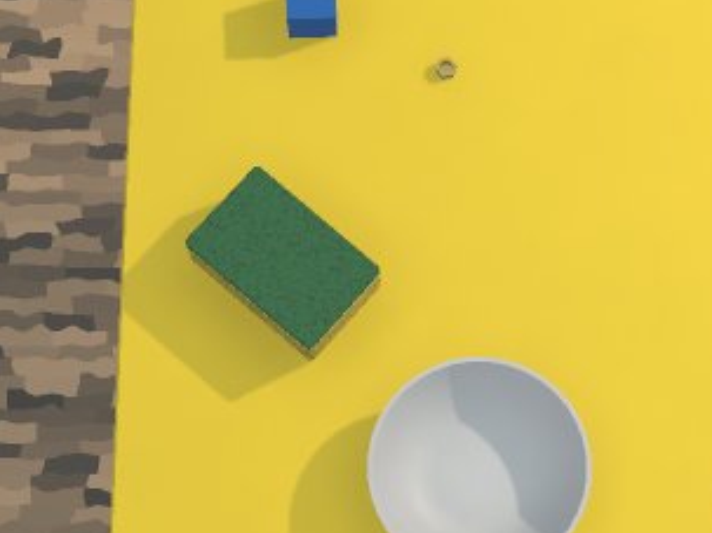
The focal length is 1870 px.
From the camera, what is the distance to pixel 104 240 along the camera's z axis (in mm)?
2019

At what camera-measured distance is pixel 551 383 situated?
1180 mm

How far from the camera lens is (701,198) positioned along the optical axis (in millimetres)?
1251

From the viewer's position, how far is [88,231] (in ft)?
6.63

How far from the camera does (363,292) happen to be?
3.944 feet

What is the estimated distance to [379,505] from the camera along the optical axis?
1162 mm
